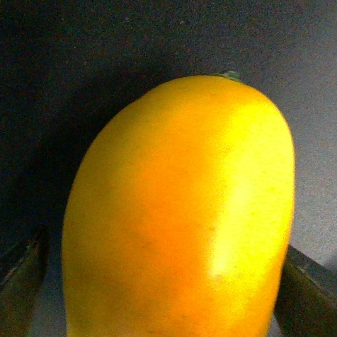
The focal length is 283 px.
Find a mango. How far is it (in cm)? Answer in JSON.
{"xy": [184, 205], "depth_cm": 6.3}
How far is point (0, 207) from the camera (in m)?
0.116
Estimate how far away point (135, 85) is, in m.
0.105
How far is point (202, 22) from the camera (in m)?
0.101
